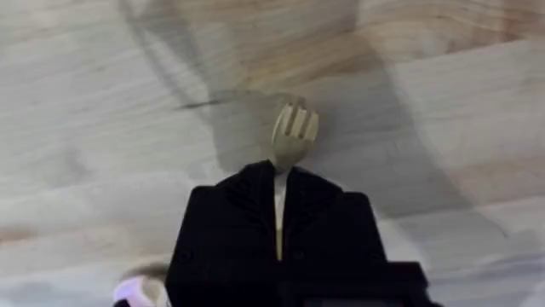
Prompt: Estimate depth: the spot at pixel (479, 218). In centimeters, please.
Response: 26.6

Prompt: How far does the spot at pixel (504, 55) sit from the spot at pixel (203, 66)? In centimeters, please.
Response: 17.5

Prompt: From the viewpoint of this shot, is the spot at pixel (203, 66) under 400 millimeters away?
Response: Yes.

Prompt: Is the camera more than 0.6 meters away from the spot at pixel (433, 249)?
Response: No.

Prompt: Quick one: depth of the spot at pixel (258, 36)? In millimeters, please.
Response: 170

